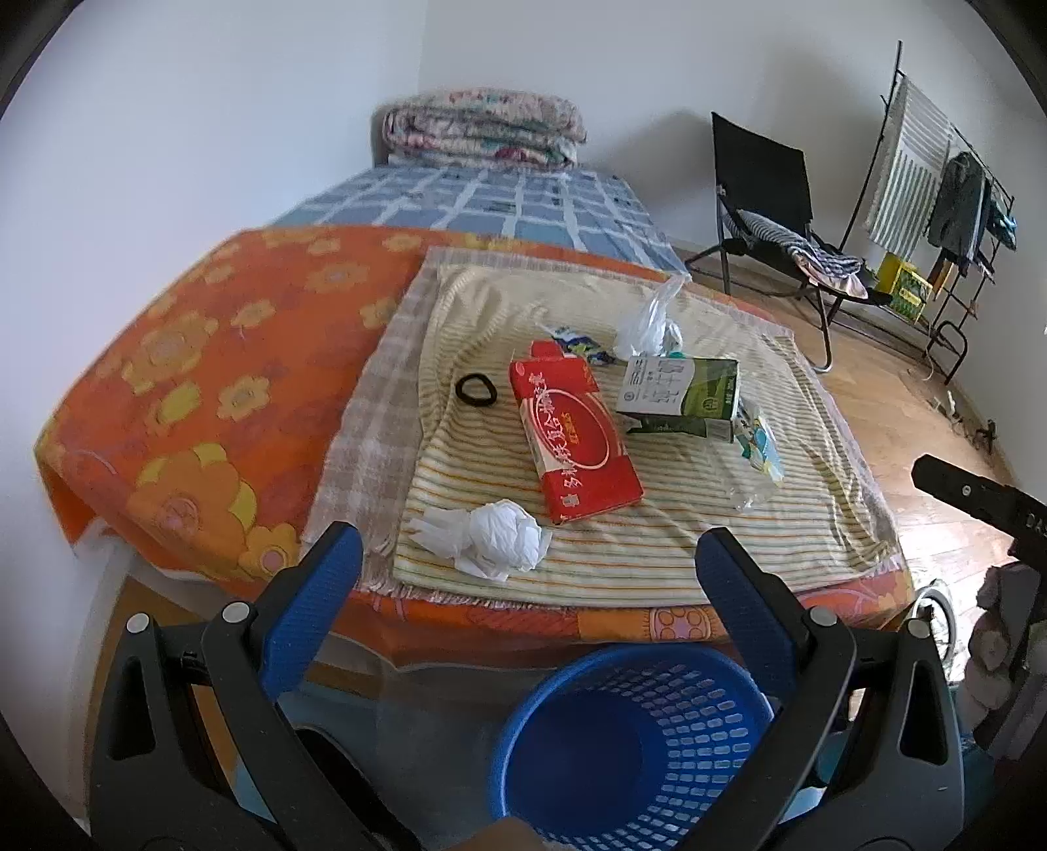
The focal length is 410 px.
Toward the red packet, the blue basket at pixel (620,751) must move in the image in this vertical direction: up.
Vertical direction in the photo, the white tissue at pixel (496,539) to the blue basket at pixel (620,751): down.
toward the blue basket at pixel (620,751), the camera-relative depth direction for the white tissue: farther
